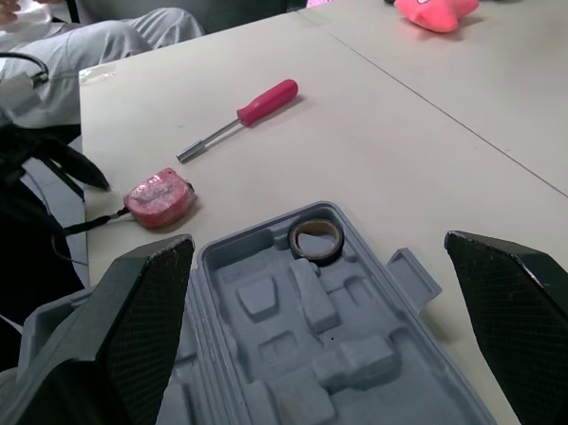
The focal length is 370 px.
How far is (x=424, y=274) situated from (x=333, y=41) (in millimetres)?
453

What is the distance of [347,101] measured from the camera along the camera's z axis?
44.9 centimetres

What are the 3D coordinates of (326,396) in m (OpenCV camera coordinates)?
(0.024, 0.106, 0.214)

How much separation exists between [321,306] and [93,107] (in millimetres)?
447

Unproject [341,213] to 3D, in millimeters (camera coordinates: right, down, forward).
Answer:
(45, 1, 297)

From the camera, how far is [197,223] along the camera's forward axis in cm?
34.0

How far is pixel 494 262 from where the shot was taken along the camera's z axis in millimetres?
79

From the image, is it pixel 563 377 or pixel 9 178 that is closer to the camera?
pixel 563 377

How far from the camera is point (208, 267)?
0.944 ft

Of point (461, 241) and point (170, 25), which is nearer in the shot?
point (461, 241)

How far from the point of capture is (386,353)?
0.221 meters

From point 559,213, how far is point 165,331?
328 mm

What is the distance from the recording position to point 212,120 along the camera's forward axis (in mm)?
453

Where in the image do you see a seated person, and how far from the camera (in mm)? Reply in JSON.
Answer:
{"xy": [97, 36], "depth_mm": 909}

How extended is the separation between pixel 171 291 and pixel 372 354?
17.2 centimetres

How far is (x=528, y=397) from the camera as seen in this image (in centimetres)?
7.0

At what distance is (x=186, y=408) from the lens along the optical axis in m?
0.215

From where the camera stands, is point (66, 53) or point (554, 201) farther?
point (66, 53)
